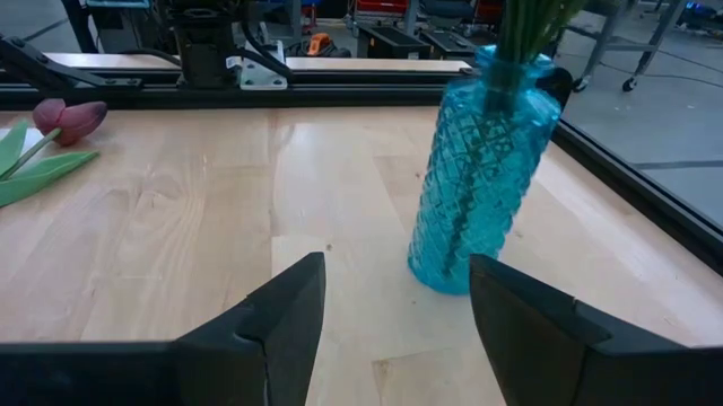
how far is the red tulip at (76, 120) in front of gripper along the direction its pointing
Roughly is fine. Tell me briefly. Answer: Estimated 21 centimetres.
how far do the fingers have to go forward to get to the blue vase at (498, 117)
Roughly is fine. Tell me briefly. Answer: The blue vase: 6 centimetres.
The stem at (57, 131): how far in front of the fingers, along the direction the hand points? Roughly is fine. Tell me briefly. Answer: About 20 centimetres, forward only.
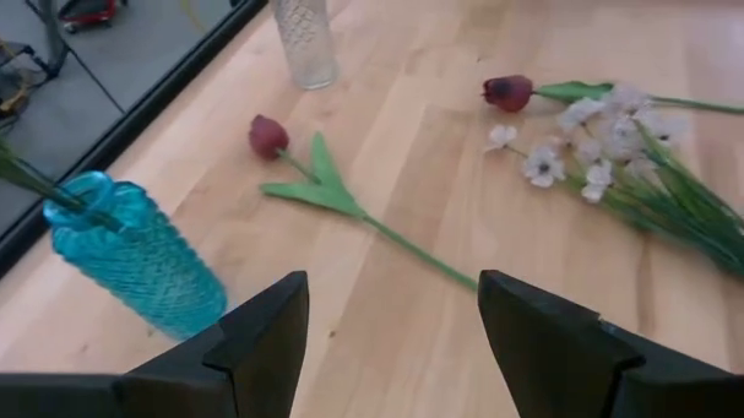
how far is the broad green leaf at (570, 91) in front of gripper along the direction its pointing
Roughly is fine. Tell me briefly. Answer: Estimated 29 centimetres.
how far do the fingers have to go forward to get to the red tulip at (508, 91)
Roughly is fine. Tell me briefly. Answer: The red tulip at (508, 91): 29 centimetres.
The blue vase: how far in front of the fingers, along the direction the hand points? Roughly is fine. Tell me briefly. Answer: About 10 centimetres, forward only.
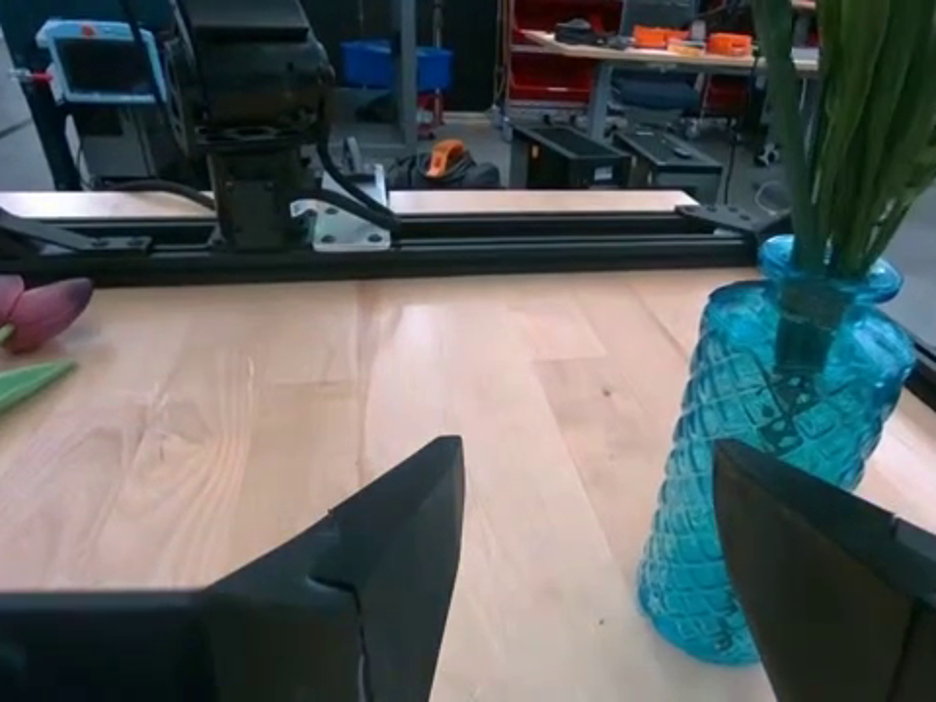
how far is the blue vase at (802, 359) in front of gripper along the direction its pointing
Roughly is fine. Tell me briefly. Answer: Estimated 4 centimetres.
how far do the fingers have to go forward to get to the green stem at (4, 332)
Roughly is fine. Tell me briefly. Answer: The green stem at (4, 332): 19 centimetres.
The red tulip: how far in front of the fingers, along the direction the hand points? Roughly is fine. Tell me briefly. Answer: About 20 centimetres, forward only.
